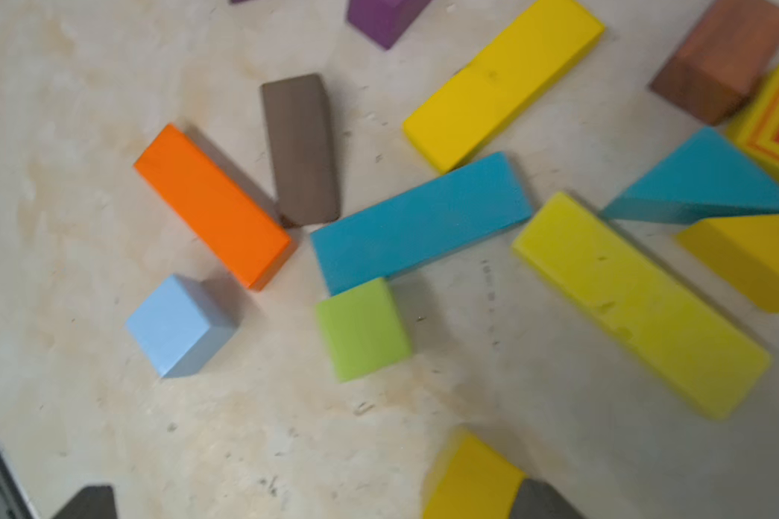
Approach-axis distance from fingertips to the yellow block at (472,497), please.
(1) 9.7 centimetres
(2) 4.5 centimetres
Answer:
2
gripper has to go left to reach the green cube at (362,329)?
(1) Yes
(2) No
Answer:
2
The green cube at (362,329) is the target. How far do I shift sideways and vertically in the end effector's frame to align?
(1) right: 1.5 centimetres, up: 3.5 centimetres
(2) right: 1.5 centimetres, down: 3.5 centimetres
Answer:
2
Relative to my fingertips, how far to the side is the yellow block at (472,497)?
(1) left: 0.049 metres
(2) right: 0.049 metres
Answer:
2
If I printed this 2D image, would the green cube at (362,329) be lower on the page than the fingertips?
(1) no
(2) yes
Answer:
1
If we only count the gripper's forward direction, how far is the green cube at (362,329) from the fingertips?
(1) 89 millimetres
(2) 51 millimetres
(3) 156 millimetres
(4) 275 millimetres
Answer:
1
